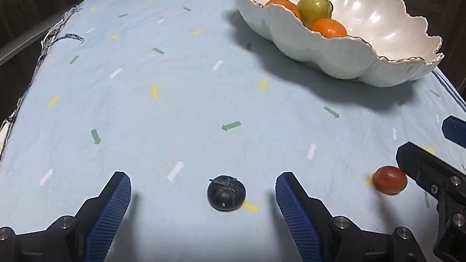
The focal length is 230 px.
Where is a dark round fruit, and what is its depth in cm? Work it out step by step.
Position in the image: (227, 193)
Endpoints: (207, 190), (245, 197)
Apparent span = √((245 - 207)² + (197 - 190)²) = 39 px
Real span ≈ 2.2 cm
Distance from the camera = focal length · real span / apparent span = 230 · 2.2 / 39 = 13.0 cm
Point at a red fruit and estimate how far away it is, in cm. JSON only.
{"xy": [390, 180], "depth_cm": 12.1}
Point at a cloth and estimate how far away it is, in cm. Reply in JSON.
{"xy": [166, 90], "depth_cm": 19.6}
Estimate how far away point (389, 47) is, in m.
0.236
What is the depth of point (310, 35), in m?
0.159
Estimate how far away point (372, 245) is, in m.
0.054
